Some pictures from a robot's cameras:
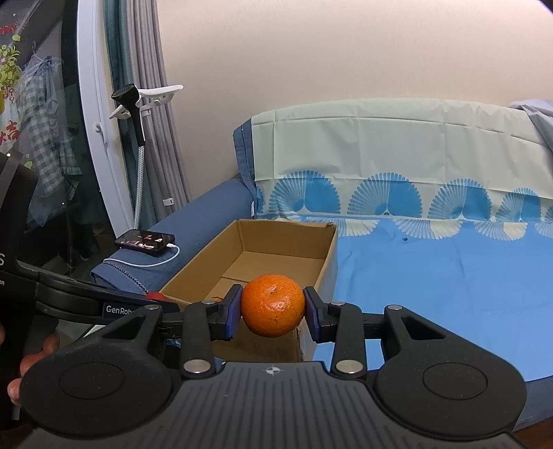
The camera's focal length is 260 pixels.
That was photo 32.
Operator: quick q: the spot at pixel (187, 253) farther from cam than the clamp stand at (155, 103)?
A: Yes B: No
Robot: B: No
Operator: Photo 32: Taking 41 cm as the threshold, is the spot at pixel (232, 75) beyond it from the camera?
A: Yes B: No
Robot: A: Yes
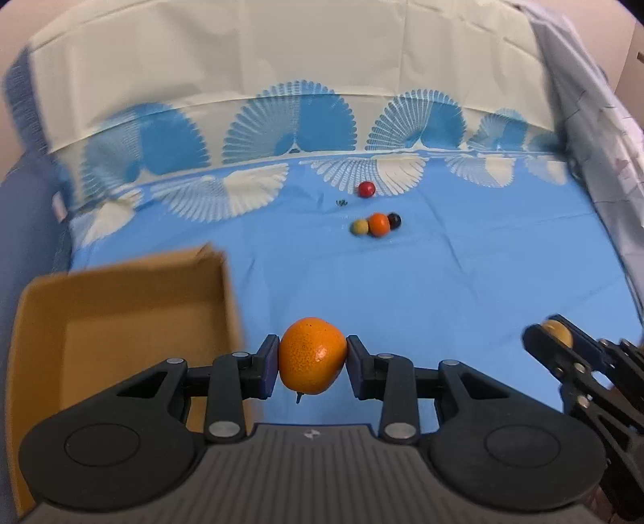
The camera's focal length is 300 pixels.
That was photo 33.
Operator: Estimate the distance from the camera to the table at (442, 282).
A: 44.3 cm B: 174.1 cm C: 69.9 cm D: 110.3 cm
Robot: A: 44.3 cm
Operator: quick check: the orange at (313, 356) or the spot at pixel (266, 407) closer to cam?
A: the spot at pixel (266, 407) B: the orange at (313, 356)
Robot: B: the orange at (313, 356)
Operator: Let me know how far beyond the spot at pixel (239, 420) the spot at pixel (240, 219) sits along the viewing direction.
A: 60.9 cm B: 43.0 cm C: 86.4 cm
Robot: B: 43.0 cm
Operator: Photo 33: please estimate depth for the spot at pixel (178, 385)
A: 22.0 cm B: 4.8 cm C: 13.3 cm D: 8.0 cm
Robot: D: 8.0 cm
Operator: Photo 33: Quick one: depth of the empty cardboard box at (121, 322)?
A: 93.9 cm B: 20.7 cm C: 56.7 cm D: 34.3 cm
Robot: D: 34.3 cm
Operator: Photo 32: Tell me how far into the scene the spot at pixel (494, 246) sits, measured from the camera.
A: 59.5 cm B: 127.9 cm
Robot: A: 59.5 cm
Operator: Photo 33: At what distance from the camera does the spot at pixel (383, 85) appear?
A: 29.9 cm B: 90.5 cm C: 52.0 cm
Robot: C: 52.0 cm
